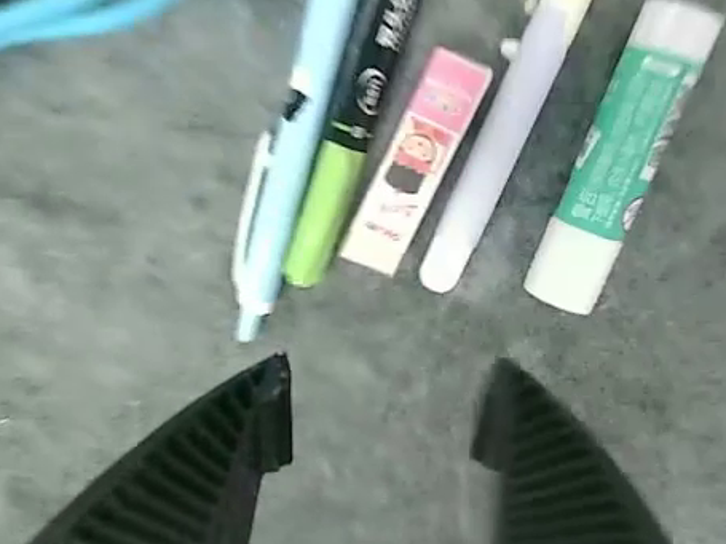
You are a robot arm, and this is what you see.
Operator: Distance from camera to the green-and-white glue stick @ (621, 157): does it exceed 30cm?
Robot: No.
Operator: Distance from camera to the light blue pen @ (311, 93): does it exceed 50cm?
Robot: No.
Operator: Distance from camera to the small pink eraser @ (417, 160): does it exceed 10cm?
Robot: Yes.
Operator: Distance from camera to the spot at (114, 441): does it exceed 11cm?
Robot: Yes.
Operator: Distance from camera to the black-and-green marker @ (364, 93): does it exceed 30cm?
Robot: No.
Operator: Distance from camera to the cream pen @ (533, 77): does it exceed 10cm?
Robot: Yes.
